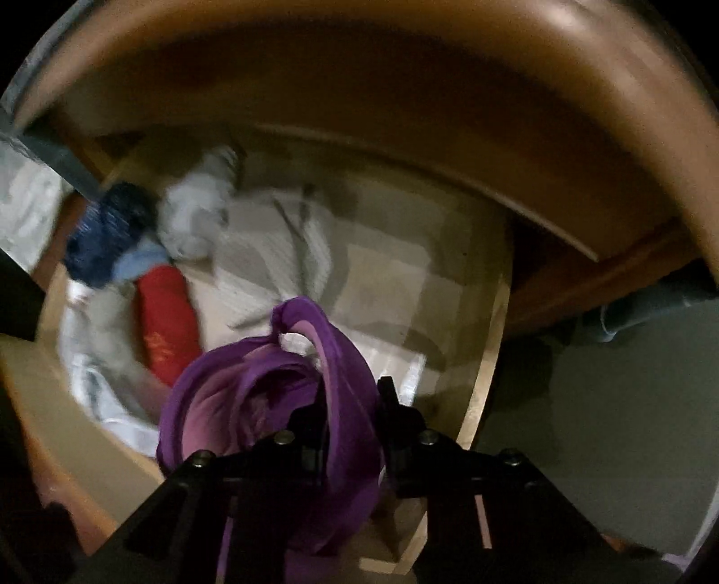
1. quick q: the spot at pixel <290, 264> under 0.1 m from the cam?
No.
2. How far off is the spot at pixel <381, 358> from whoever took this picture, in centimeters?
20.5 cm.
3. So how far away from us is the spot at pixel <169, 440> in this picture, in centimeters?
9.9 cm.
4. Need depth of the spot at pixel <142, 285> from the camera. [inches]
6.9 in.
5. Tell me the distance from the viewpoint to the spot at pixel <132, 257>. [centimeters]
17.8 cm.
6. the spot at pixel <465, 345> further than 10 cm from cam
Yes.
